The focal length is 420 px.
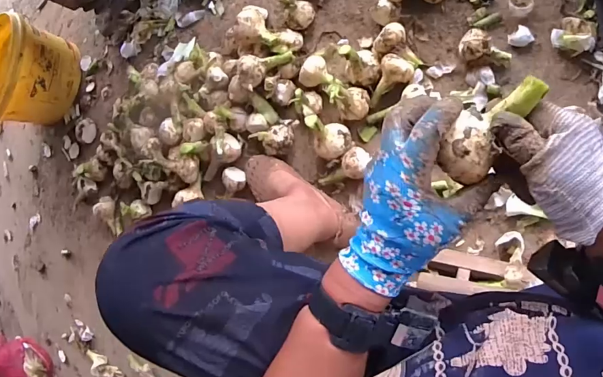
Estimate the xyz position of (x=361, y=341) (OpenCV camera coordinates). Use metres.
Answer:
(0.042, 0.119, 0.309)

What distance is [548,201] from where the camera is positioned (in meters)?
0.249

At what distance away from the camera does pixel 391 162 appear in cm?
28.5

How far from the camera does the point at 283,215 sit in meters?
0.534

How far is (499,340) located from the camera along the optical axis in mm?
257

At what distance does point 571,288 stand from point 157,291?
1.107ft

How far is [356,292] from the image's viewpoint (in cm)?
30.6

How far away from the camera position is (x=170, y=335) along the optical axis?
32.5 cm

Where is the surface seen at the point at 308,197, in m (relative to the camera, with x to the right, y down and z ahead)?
(0.011, 0.014, 0.629)

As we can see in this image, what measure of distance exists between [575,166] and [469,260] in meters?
0.420

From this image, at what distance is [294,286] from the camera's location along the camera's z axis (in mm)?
383

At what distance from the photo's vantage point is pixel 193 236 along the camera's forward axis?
36.3 centimetres

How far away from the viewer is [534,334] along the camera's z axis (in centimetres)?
25.9

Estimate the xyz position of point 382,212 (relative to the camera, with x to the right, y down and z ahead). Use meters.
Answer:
(0.057, 0.017, 0.291)

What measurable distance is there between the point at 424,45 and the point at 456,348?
1.800 ft

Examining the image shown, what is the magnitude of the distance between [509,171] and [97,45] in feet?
3.494
